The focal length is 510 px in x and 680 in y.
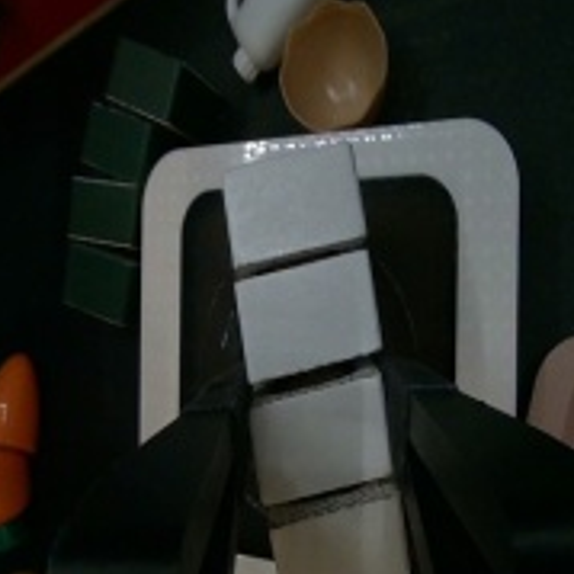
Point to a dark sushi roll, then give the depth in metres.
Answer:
(110, 187), 0.248 metres

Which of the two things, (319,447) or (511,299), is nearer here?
(319,447)

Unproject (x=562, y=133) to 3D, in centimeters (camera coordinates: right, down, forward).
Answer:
(11.0, -4.6, 20.1)

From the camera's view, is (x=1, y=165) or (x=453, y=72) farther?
(x=1, y=165)

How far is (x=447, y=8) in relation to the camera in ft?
0.723

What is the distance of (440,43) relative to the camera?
8.68 inches

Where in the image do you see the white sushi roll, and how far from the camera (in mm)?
(306, 331), 131 mm

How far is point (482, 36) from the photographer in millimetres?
214

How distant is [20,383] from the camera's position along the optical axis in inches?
11.71

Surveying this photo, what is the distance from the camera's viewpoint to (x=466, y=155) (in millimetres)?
189

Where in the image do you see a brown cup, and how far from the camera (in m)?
[335,59], 0.223 m

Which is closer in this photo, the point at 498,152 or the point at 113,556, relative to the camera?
the point at 113,556

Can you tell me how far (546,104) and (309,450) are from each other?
0.497 feet

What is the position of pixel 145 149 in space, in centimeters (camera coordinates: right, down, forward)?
(-6.6, -4.8, 24.0)

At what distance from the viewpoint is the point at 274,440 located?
12.9 centimetres

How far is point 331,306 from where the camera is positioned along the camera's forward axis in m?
0.131

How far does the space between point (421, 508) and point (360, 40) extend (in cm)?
15.5

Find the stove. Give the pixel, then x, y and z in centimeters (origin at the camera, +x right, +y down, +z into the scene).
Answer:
(187,299), at (-4.6, 0.5, 23.2)

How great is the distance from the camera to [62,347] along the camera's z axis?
0.983ft

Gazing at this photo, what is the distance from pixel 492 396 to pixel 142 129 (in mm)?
176

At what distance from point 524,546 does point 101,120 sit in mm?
239
